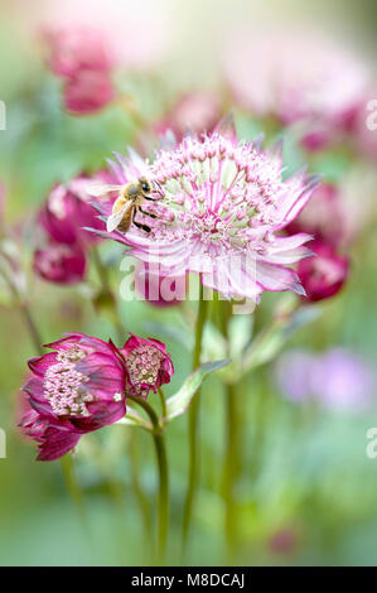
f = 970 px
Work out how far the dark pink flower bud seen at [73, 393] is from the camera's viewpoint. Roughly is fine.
Approximately 5 in.
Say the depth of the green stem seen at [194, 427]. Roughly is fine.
Depth: 6 in.
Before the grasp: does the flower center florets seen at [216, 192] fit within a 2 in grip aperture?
Yes
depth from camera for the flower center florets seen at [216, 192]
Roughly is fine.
The camera is 6 in from the flower center florets seen at [216, 192].
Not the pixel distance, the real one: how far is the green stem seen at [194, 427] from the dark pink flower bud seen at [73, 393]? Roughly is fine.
Around 1 in, point to point.
